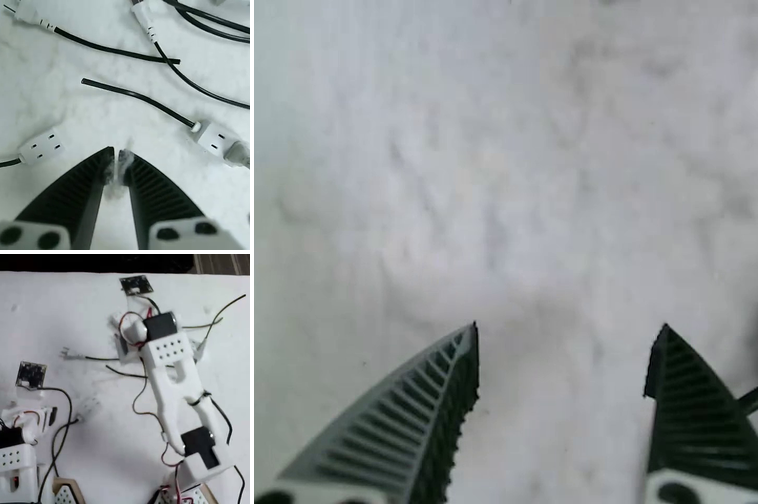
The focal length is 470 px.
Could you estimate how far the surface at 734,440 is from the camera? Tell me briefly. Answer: Maybe 84 mm.
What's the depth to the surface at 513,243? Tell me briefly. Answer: Its depth is about 168 mm.
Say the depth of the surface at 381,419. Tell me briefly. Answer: Looks like 92 mm.
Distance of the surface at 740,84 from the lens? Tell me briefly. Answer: That's 160 mm.
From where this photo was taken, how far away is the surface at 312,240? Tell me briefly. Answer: 183 mm from the camera.
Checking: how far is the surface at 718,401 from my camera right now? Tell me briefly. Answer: Estimated at 93 mm.
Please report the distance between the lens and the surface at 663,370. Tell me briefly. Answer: I'd say 103 mm.
